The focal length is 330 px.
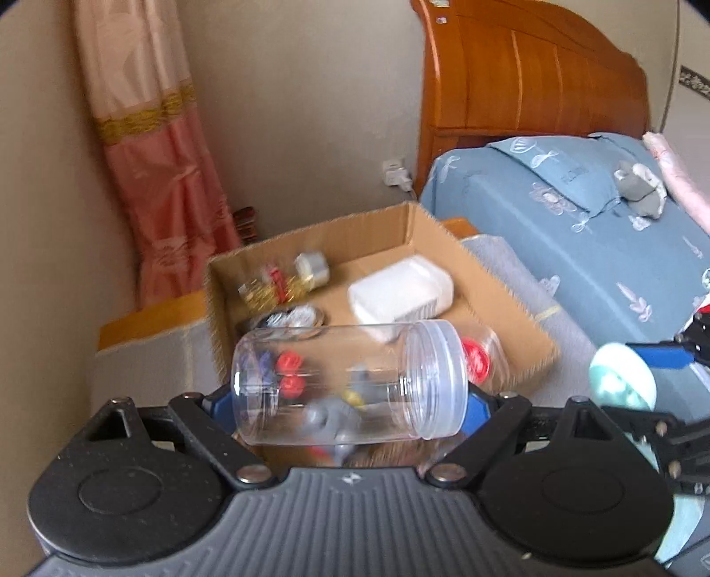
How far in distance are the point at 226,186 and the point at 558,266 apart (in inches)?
37.76

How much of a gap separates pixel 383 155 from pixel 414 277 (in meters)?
0.938

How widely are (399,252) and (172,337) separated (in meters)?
0.289

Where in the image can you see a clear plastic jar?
[350,381]

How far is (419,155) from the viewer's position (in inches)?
40.79

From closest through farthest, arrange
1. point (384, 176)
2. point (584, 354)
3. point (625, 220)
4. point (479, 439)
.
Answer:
1. point (479, 439)
2. point (584, 354)
3. point (625, 220)
4. point (384, 176)

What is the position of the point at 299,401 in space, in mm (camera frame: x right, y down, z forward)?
(-18, 35, 108)

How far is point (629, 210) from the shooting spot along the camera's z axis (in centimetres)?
74.4

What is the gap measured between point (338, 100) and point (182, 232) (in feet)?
2.072

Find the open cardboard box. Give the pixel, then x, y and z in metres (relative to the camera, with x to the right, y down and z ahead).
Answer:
(510, 302), at (0.139, 0.004, 0.268)

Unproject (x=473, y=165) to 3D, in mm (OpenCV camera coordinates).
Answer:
(357, -390, 872)

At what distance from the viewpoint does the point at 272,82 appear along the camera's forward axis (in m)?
0.791

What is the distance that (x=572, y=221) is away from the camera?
692mm

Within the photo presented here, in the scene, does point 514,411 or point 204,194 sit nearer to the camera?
point 514,411

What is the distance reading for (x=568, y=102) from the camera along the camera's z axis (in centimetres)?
95.8

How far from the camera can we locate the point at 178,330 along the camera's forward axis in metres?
0.338

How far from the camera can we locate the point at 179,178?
23.88 inches

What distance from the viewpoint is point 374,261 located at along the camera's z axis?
0.396 meters

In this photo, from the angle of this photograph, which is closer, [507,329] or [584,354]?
[507,329]
